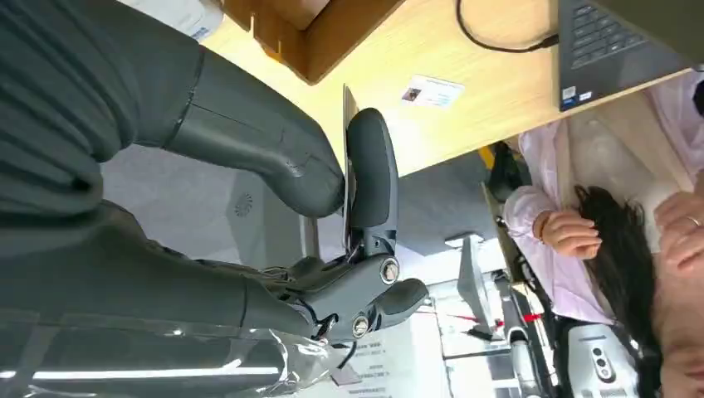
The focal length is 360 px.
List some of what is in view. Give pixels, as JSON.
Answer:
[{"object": "thin card", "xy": [345, 158]}]

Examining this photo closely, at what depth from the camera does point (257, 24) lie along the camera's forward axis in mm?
311

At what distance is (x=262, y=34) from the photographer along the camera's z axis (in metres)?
0.310
